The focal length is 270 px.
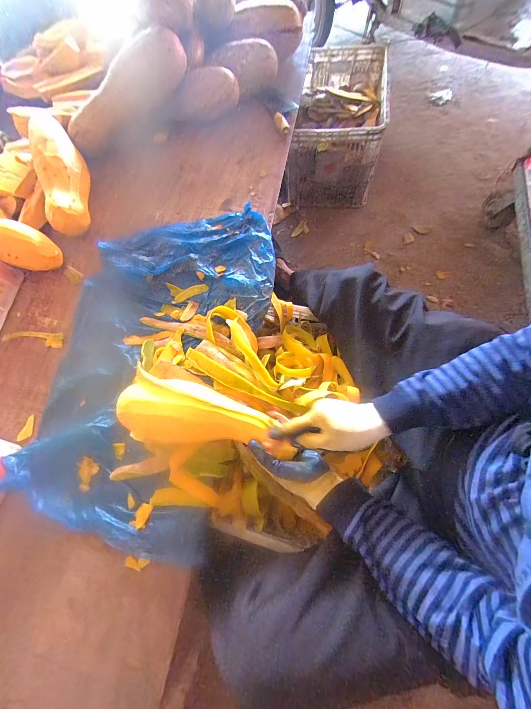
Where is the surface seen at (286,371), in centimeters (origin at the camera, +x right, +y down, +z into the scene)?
(4.5, 3.7, 57.7)

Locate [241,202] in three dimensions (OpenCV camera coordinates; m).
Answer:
(-0.065, -0.411, 0.722)

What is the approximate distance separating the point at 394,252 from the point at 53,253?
111.4 centimetres

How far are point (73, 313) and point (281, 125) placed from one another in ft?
2.67

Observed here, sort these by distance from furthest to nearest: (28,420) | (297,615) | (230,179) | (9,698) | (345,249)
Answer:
(345,249), (230,179), (28,420), (9,698), (297,615)

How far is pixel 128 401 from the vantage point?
1.450ft

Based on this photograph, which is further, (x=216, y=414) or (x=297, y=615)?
(x=216, y=414)

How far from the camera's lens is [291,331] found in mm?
693

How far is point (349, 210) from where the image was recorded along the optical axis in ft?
3.82

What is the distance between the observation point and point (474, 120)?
126.7cm

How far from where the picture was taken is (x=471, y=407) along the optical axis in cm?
33.3

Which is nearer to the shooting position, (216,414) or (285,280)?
(216,414)

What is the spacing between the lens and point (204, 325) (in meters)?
0.59

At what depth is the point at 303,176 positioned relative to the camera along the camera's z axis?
108.4cm

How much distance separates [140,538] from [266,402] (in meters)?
0.32

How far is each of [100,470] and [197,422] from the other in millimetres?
241

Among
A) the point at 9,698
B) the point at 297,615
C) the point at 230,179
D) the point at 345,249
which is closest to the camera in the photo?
the point at 297,615

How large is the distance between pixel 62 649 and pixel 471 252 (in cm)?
145.2

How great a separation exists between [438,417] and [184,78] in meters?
1.09

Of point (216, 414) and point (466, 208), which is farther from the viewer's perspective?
point (466, 208)

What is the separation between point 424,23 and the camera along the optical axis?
4.214ft

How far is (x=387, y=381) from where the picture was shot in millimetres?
499

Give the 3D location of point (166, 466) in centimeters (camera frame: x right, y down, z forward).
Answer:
(-18.6, 21.1, 50.2)
